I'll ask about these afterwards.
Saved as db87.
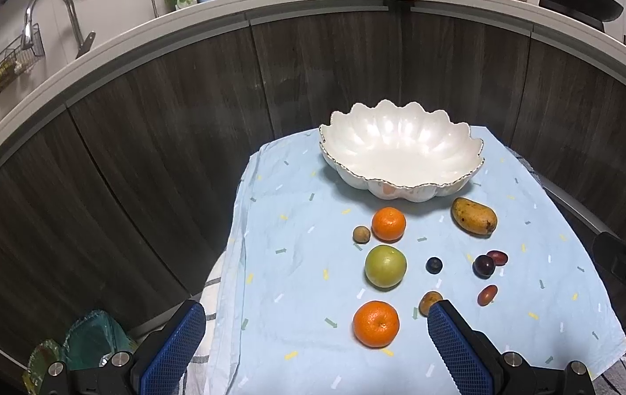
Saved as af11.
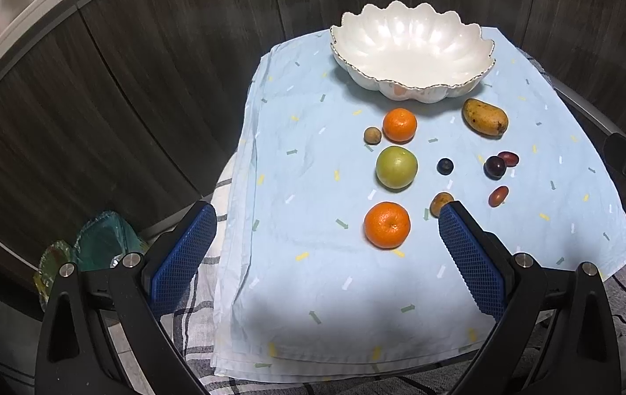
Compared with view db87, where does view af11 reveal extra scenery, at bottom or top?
bottom
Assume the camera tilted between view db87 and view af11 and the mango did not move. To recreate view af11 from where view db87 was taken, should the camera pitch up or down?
down
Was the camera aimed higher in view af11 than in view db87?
no
